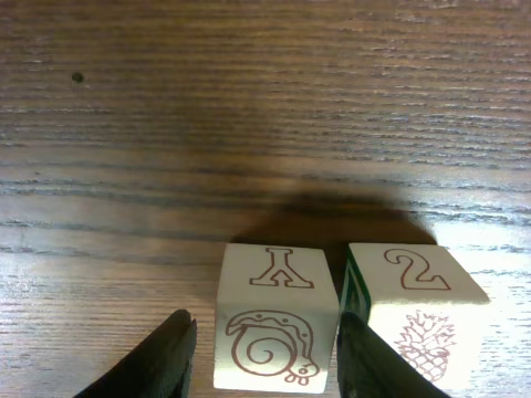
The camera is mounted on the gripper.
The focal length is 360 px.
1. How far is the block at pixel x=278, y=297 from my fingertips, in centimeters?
Looks like 1.2 cm.
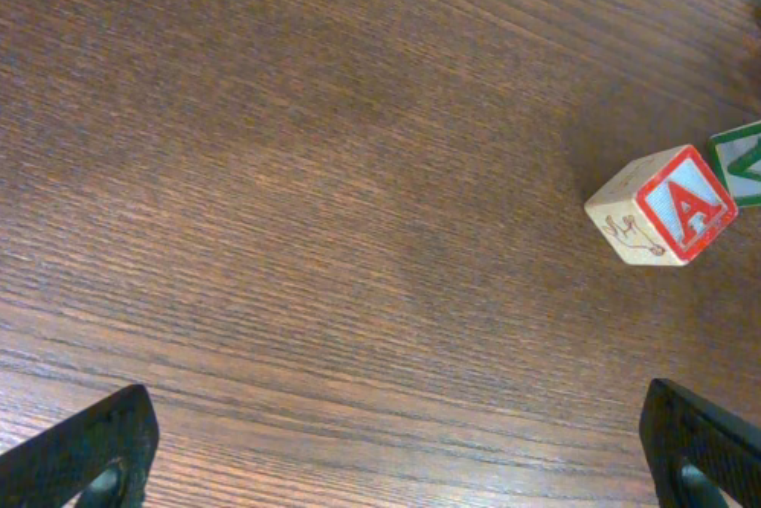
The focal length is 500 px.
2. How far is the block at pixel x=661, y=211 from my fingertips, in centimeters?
Looks like 11.5 cm.
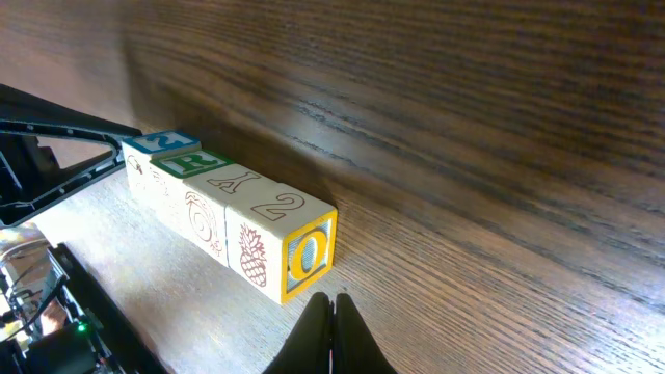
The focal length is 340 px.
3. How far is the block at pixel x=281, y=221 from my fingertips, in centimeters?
Looks like 3.6 cm.
